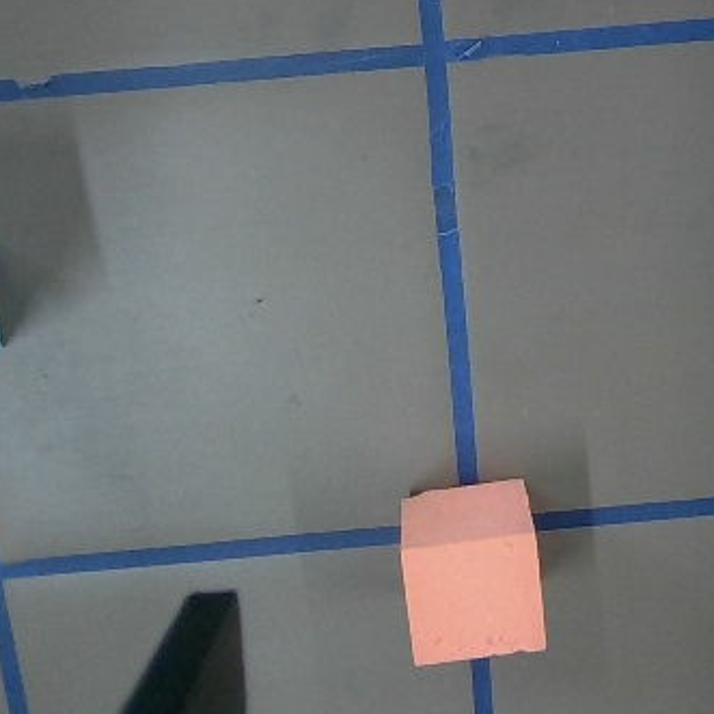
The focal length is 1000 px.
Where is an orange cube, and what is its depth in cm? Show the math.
Location: (469, 544)
Endpoints: (461, 488), (482, 657)
Apparent size = sqrt((482 - 461)^2 + (657 - 488)^2) = 170 px
Actual size ≈ 7.8 cm
Depth = focal length * actual size / apparent size = 1000 * 7.8 / 170 = 45.9 cm
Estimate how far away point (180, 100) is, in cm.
45.9
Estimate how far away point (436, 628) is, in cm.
45.2
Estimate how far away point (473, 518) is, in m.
0.468
